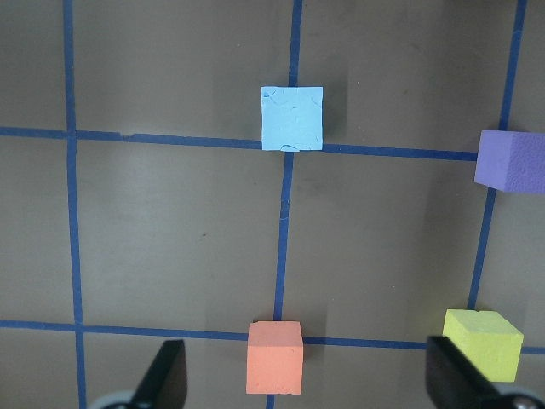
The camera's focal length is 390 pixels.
Question: What depth does the camera see point 104,142 at, in m? Digits only.
Answer: 0.442

Question: Looking at this photo, what's the depth of point 47,291, in m? Digits only.
Answer: 0.478

Question: Find the depth of point 134,216. Use m. Digits only.
Answer: 0.459

